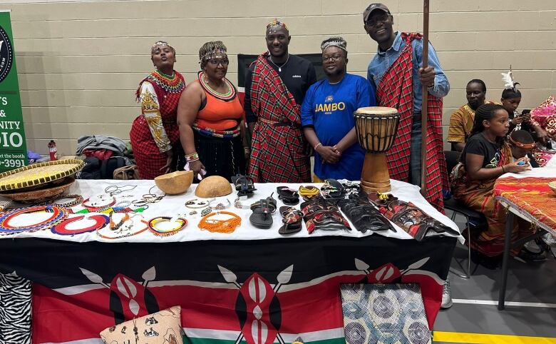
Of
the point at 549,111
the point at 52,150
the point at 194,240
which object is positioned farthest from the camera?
the point at 52,150

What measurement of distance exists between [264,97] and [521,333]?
200cm

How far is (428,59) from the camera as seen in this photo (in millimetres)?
2158

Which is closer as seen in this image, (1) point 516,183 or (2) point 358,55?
(1) point 516,183

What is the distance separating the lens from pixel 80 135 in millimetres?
4375

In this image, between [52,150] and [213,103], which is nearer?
[213,103]

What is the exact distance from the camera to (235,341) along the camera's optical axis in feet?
5.21

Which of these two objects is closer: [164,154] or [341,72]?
[341,72]

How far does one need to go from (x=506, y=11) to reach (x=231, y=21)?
2843 millimetres

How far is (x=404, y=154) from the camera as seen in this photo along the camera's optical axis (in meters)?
2.22

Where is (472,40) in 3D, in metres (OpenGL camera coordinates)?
(2.04, 1.37, -3.88)

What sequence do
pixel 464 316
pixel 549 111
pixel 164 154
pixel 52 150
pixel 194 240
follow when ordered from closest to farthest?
pixel 194 240 → pixel 464 316 → pixel 164 154 → pixel 549 111 → pixel 52 150

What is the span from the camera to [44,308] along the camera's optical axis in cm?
161

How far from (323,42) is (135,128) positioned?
155cm

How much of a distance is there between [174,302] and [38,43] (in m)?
3.97

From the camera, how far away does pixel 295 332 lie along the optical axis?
1579 mm

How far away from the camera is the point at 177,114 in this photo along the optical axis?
7.92ft

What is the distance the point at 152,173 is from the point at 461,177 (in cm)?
228

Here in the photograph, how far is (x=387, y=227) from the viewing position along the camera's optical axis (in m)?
1.47

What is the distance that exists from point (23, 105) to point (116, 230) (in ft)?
12.6

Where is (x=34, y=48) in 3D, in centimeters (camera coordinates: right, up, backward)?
(-274, 139, -419)

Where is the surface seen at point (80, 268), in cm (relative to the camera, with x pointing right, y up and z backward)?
(-81, -40, -153)

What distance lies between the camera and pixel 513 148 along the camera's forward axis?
2.76 meters
